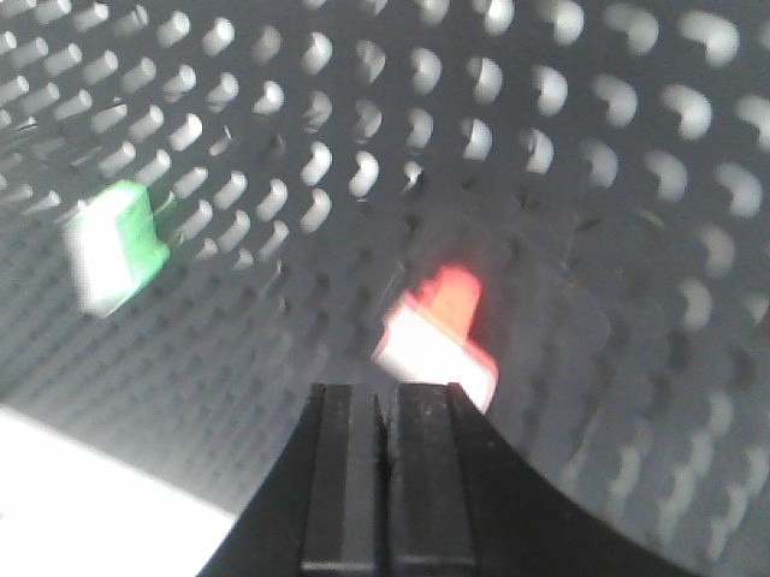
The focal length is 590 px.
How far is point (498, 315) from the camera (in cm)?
17.7
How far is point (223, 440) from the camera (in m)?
0.255
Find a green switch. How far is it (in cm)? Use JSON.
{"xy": [116, 251], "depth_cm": 21.2}
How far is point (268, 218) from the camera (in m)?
0.191
